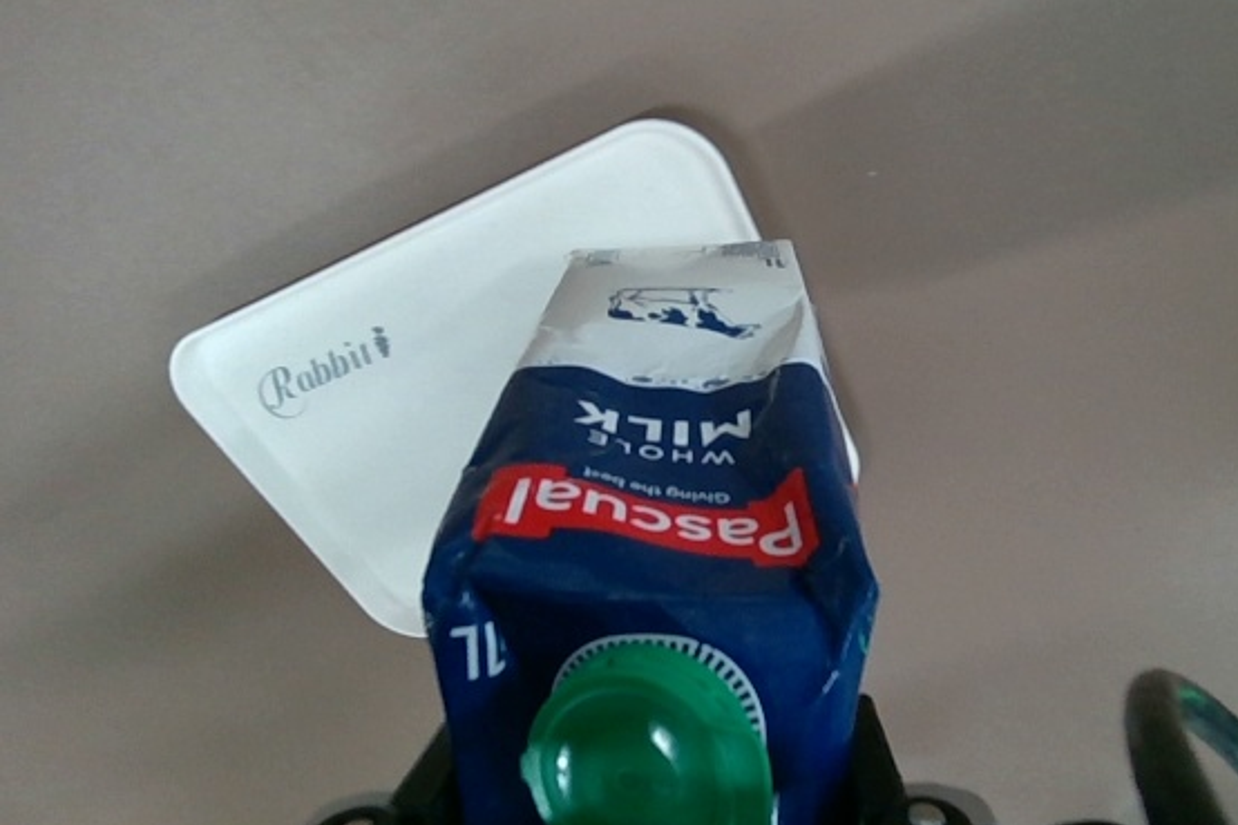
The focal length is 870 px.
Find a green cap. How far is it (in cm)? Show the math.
Location: (651, 754)
Opposite edges: (532, 794), (760, 731)
Apparent size = sqrt((760 - 532)^2 + (794 - 731)^2) = 237 px
Physical size ≈ 3.1 cm
Depth = focal length * physical size / apparent size = 870 * 3.1 / 237 = 11.4 cm
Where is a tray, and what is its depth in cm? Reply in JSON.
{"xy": [360, 437], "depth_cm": 45.1}
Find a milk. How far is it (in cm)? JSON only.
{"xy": [651, 524], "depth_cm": 13.6}
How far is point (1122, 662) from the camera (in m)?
0.512
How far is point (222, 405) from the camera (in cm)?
44.3
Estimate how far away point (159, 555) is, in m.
0.506
